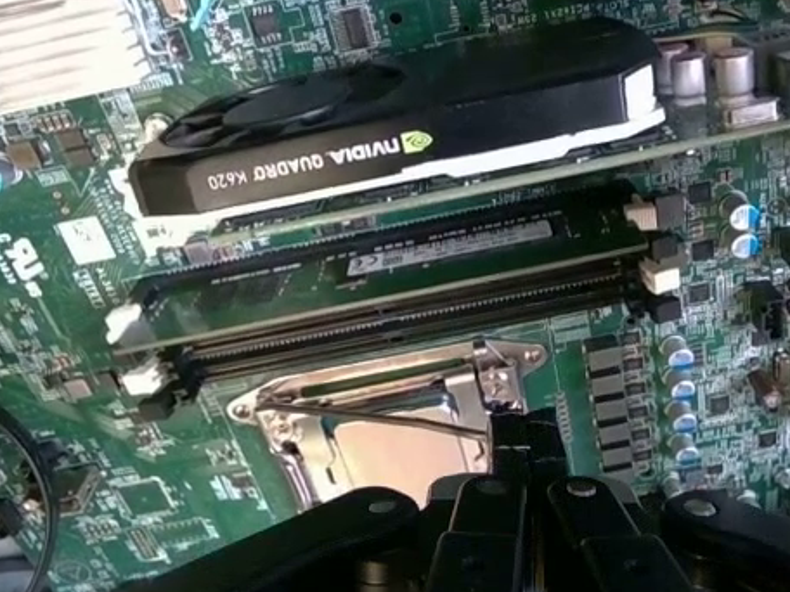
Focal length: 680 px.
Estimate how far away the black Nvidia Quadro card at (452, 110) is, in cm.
11.1
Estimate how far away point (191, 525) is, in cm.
24.0
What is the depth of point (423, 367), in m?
0.212
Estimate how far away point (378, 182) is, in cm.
11.1
